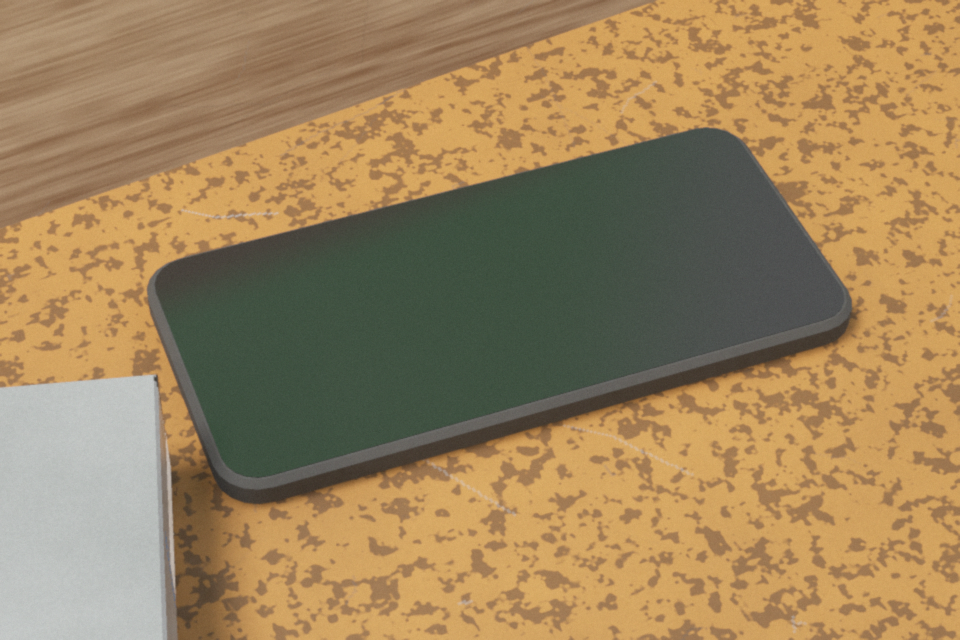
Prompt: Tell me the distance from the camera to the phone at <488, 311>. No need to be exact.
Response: Roughly 506 millimeters.

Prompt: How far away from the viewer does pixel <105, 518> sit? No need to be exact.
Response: Roughly 432 millimeters.

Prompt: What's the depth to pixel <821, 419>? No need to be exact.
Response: Roughly 496 millimeters.

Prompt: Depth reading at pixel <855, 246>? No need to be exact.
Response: Roughly 535 millimeters.

